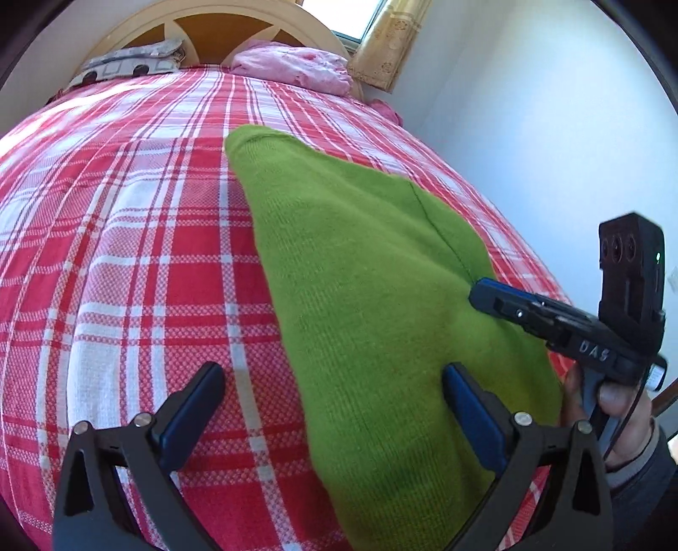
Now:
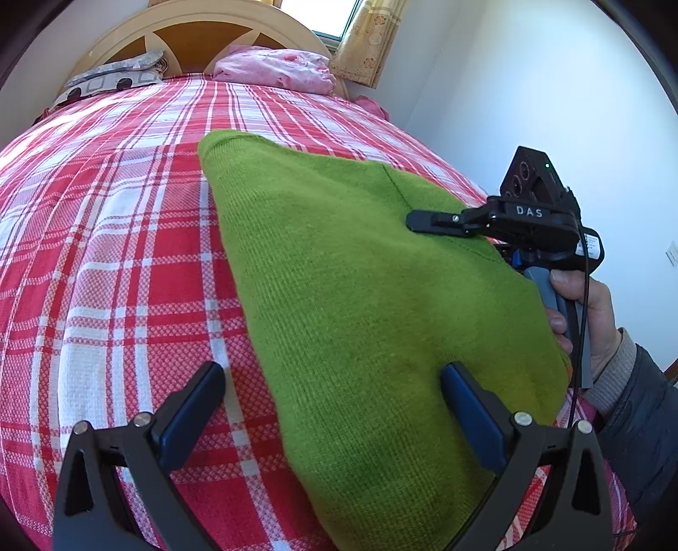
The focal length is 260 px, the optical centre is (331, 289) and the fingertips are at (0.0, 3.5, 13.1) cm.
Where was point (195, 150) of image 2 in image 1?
[217, 145]
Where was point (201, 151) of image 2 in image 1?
[228, 145]
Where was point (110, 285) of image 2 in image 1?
[126, 281]
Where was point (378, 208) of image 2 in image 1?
[403, 222]
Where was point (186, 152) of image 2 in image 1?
[205, 147]
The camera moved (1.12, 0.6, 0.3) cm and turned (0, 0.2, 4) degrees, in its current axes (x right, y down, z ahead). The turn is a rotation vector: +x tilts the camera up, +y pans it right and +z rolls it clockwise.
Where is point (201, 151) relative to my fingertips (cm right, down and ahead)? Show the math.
Match in image 1: (228, 145)
Lens distortion: too large to triangulate
Depth by eye ≈ 17.1 cm
Right of the camera ≈ -10.6 cm
Down from the camera ≈ -11.3 cm
From the fingertips = (right, down, depth) - fingertips = (-10.6, -11.3, 17.1) - (0.0, 3.5, 13.1) = (-10.6, -14.8, 4.0) cm
If I closed now, would that point be between the fingertips? no
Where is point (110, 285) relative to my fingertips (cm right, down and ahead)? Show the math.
Match in image 1: (126, 281)
Lens distortion: too large to triangulate
Depth by eye ≈ 11.2 cm
Right of the camera ≈ -13.0 cm
Down from the camera ≈ -0.2 cm
From the fingertips = (right, down, depth) - fingertips = (-13.0, -0.2, 11.2) - (0.0, 3.5, 13.1) = (-13.0, -3.7, -1.9) cm
If I closed now, would that point be between the fingertips? no
